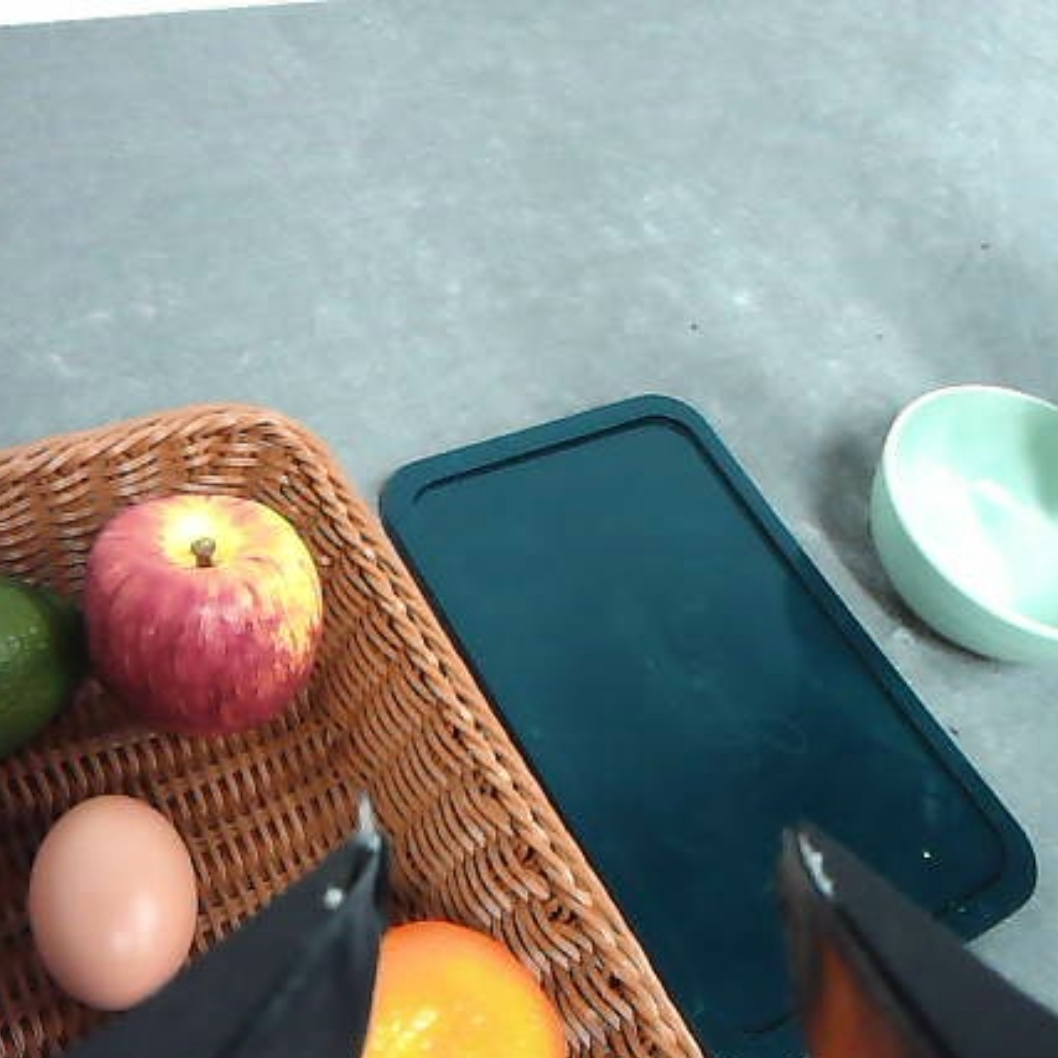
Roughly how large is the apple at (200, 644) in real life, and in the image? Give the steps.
Real size ≈ 7.5 cm
Edges: (192, 731), (214, 494)
Apparent size = √((214 - 192)² + (731 - 494)²) = 238 px
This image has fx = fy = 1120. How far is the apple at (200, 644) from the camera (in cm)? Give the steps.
Depth = focal length · real size / apparent size = 1120 · 7.5 / 238 = 35.3 cm
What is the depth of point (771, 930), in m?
0.399
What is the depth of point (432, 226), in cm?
57.6
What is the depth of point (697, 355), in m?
0.569
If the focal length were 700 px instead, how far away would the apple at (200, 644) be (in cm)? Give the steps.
Depth = focal length · real size / apparent size = 700 · 7.5 / 238 = 22.1 cm
